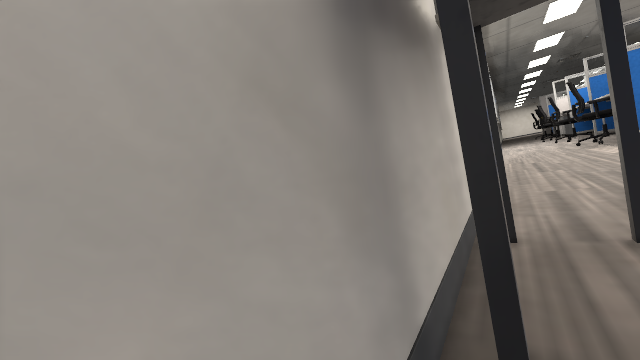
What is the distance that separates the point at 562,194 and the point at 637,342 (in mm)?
1408

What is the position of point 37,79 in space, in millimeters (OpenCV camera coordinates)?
(-127, -45, 121)

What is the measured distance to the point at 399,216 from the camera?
0.464 m

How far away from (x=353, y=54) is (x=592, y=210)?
57.33 inches

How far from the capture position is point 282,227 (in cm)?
23.2

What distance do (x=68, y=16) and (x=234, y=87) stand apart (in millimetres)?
97

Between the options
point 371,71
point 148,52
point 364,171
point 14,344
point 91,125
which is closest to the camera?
point 14,344

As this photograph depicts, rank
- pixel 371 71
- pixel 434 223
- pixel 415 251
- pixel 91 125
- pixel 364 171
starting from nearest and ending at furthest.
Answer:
pixel 91 125, pixel 364 171, pixel 371 71, pixel 415 251, pixel 434 223

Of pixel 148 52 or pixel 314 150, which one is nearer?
pixel 148 52

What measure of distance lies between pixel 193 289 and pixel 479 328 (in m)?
0.657

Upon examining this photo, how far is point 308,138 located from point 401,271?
28.8 centimetres

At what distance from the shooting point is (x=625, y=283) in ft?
2.119

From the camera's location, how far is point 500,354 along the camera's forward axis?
41.8cm

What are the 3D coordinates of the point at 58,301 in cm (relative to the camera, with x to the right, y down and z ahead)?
(-11.4, 5.3, 11.7)

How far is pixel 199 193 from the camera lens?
0.575 ft

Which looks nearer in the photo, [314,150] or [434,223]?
[314,150]

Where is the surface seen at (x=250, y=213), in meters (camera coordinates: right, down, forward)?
(-0.054, 0.026, 0.207)

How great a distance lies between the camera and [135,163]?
0.148 metres

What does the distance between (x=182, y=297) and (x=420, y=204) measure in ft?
1.684

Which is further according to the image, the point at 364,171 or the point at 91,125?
the point at 364,171

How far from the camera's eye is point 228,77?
207 millimetres

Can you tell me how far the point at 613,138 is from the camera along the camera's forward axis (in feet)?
14.894

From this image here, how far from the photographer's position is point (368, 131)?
1.337 feet
